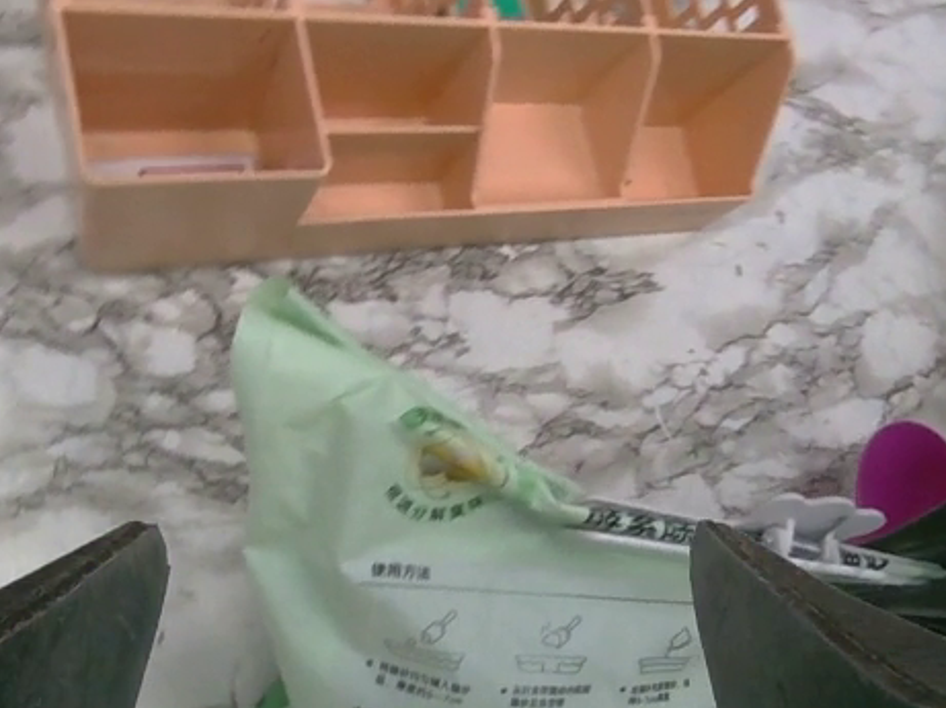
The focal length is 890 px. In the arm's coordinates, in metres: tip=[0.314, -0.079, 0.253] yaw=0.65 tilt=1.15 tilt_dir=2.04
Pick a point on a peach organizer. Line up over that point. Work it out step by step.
Peach organizer: pixel (347, 89)
Where the gripper would land: (278, 589)
Error right in the picture ≈ 0.031 m
Error up in the picture ≈ 0.216 m
Picture right, in the arm's axes = (cos(yaw), sin(yaw)) = (cos(0.65), sin(0.65)) = (0.796, 0.605)
Picture up, in the arm's axes = (-sin(yaw), cos(yaw)) = (-0.605, 0.796)
Move = error right · picture right + error up · picture up = 0.031 · (0.796, 0.605) + 0.216 · (-0.605, 0.796) = (-0.106, 0.191) m
New position = tip + move = (0.314, -0.079) + (-0.106, 0.191) = (0.208, 0.112) m
Distance to move = √((-0.106)² + 0.191²) = 0.218 m
Already lined up (within 0.02 m)? 0.218 ≥ 0.02, so no
